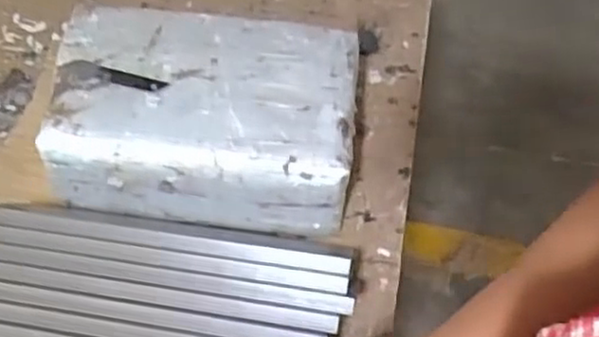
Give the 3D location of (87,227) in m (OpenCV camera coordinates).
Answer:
(-0.161, 0.045, 0.535)

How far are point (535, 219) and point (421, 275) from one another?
1.131ft

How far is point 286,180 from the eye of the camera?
58.9 centimetres

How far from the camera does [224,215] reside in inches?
24.95

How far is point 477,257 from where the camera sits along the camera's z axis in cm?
175.8

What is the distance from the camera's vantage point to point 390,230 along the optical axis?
663mm

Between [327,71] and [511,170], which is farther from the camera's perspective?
[511,170]

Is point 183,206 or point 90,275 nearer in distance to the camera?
point 90,275

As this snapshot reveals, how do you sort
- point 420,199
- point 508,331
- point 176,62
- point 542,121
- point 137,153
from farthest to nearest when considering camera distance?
point 542,121 > point 420,199 > point 176,62 > point 137,153 > point 508,331

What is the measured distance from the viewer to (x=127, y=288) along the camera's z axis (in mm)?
497

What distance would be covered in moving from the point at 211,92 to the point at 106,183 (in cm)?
12.2

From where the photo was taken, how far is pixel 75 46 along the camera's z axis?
676mm

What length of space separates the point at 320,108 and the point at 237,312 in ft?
0.71

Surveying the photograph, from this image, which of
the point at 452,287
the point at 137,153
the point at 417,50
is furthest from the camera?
the point at 452,287

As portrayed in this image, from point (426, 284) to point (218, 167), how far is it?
3.875 ft

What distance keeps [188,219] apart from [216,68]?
14.1cm

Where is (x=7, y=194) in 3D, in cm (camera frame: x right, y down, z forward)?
(-28.6, 2.5, 68.8)

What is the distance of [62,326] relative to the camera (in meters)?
0.47

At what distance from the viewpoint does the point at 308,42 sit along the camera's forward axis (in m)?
0.68

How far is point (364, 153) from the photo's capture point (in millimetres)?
727

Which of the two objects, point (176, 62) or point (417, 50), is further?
point (417, 50)

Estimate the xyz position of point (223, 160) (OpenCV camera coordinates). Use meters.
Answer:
(-0.064, -0.007, 0.590)

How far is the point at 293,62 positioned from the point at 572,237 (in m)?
0.36
